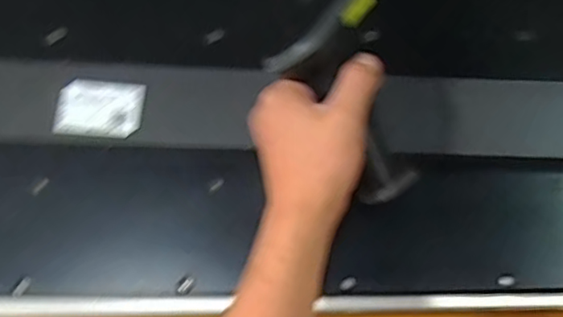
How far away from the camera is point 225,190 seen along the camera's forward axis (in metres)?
0.496

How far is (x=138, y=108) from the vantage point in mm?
487

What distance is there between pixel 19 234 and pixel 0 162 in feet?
0.196

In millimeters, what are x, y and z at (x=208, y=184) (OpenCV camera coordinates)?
(-60, 21, 495)

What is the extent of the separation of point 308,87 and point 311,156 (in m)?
0.060

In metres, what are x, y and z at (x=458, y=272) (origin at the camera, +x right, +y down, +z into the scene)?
(0.138, 0.089, 0.481)

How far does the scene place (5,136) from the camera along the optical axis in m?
0.476

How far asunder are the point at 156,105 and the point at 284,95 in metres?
0.123

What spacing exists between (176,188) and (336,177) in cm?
15.2

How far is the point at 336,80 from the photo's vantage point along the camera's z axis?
1.401 ft

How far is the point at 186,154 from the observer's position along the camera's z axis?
1.607 ft

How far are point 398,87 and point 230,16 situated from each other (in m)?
0.170

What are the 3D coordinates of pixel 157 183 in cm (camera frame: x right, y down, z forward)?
(-10.3, 2.0, 49.2)

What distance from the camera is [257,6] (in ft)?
1.842

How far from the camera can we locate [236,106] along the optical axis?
48.8 centimetres

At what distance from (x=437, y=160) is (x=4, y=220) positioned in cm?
35.0

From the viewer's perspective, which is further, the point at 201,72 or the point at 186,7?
the point at 186,7

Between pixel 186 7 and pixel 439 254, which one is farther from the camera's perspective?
pixel 186 7

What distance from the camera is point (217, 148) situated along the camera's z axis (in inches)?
19.11

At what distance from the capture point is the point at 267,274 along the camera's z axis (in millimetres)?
373

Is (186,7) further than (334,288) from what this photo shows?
Yes
